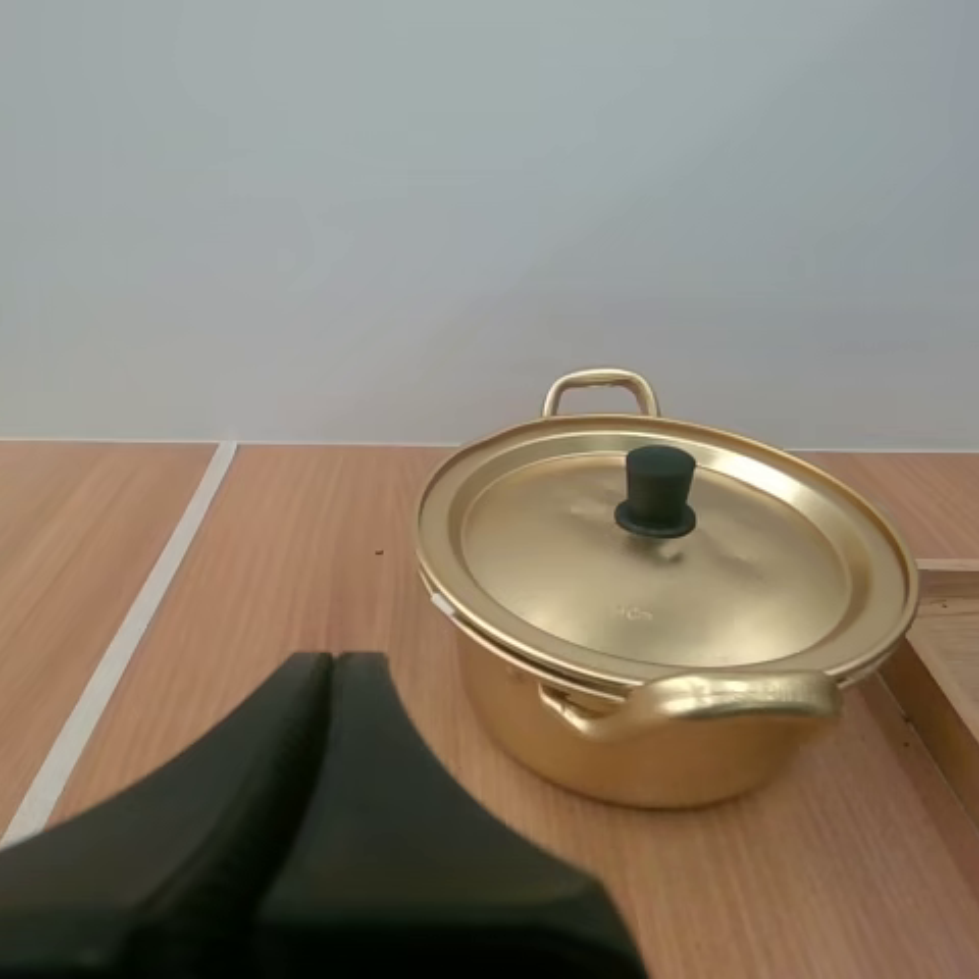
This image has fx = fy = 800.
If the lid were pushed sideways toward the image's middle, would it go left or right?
left
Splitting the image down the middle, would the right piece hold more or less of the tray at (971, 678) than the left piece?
more
